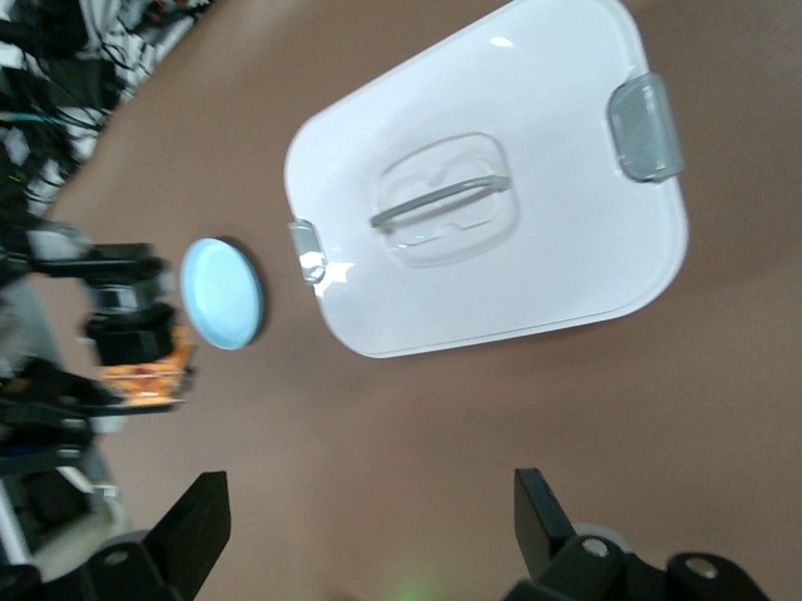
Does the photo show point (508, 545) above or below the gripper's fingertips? below
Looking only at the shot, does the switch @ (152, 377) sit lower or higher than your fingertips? higher
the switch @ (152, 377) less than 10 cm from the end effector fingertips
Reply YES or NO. NO
